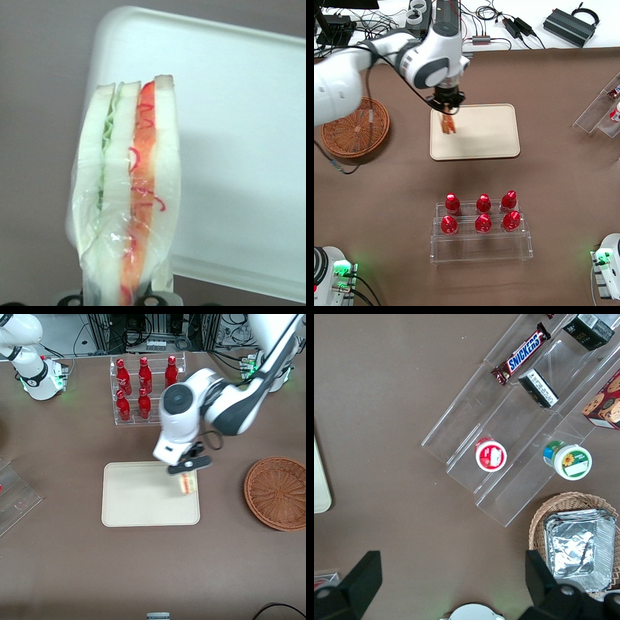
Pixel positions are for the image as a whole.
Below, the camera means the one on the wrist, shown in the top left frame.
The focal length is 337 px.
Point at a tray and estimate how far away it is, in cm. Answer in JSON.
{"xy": [301, 155], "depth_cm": 34.6}
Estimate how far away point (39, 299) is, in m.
0.405
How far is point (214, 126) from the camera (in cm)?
35.0
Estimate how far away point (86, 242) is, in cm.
12.9
